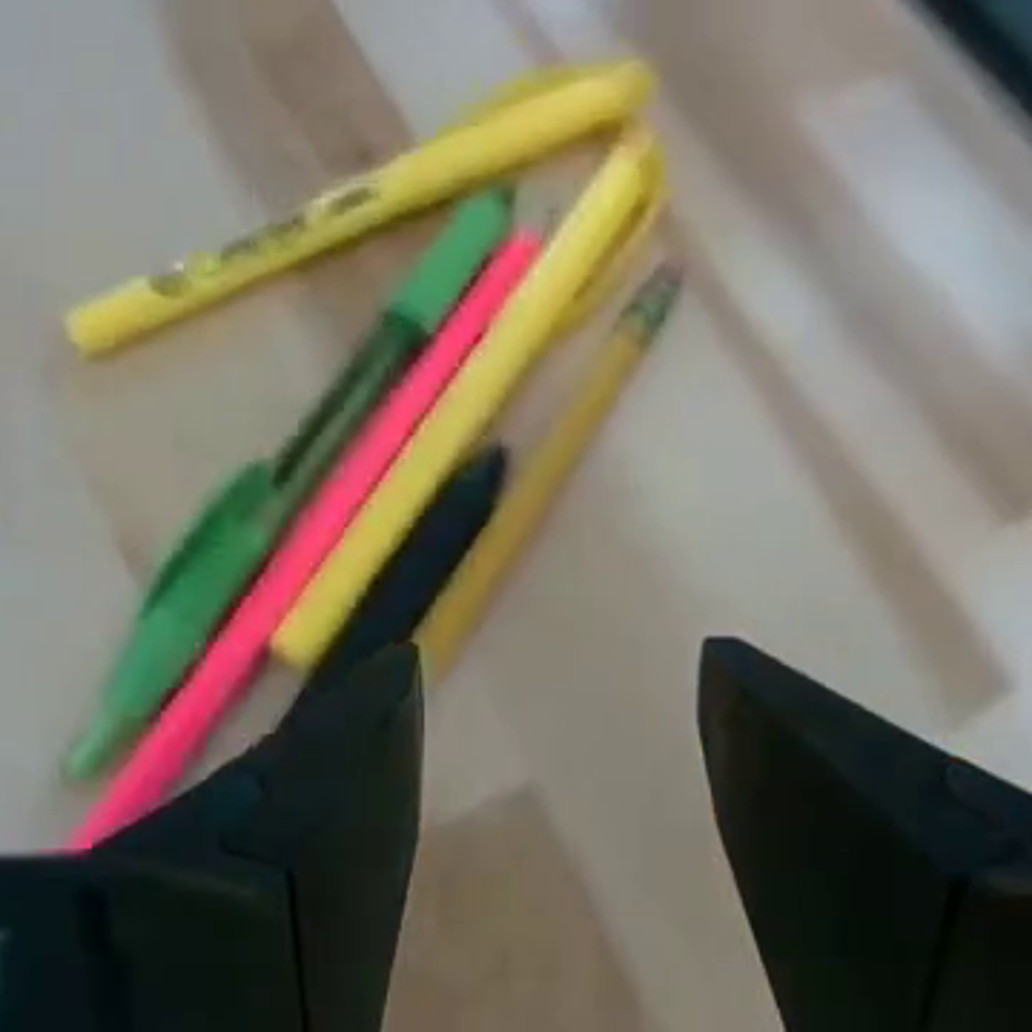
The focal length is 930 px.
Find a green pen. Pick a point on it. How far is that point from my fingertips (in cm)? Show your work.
Where the fingertips would meet: pixel (574, 688), depth ≈ 11.0 cm
Green pen: pixel (230, 540), depth ≈ 15.8 cm
Ahead = object depth - fingertip depth = 15.8 - 11.0 = 4.8 cm
Right of the fingertips ≈ -5.4 cm
Down from the fingertips ≈ -1.7 cm
Distance = √(ahead² + right² + down²) = √(4.8² + (-5.4)² + (-1.7)²) = 7.4 cm
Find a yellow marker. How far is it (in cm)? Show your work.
Pixel: (569, 101)
Edge pixels: (68, 326), (647, 69)
Span in pixels = √((647 - 68)² + (326 - 69)²) = 633 px
True span ≈ 13.7 cm
Depth = focal length × true span / span in pixels = 930 × 13.7 / 633 = 20.1 cm
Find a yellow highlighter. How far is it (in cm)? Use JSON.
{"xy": [612, 216], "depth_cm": 19.2}
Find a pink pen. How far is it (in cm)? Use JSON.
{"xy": [153, 769], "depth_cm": 14.2}
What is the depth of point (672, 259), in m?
0.200
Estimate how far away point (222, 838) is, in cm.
6.2
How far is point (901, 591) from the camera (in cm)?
17.3
